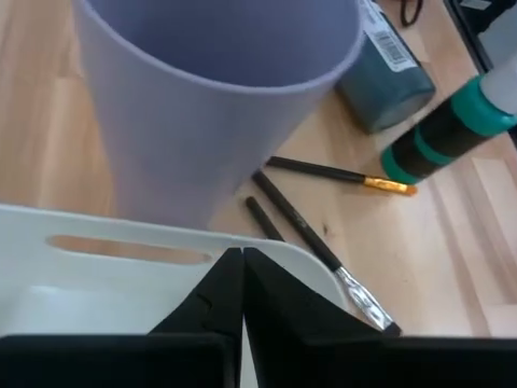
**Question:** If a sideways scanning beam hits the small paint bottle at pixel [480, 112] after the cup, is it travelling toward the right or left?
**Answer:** right

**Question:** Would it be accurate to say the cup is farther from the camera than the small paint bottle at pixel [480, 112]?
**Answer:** no

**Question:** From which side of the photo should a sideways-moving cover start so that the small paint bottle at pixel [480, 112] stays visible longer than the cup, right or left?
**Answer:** left

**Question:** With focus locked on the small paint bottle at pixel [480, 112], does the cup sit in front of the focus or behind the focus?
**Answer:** in front of the focus

